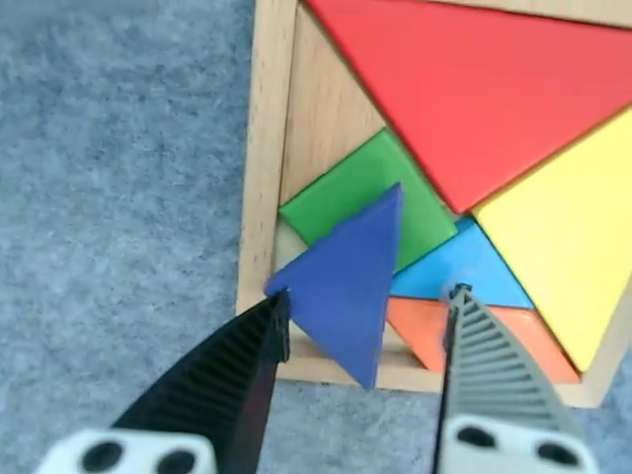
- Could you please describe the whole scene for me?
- A wooden tray holding colourful flat puzzle pieces rests on a mottled blue-grey surface. A two-fingered gripper reaches in from the bottom of the view, with a dark blue triangle near its fingers. Red, yellow, green, light blue and orange pieces are also in view.
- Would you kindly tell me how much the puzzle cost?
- I'm sorry, but I can't tell its price from a photo.
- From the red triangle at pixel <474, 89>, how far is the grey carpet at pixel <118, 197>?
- About 10.0 centimetres.
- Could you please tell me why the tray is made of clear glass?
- It isn't glass; it looks wooden.
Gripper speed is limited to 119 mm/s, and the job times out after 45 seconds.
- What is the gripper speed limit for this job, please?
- 119 mm/s
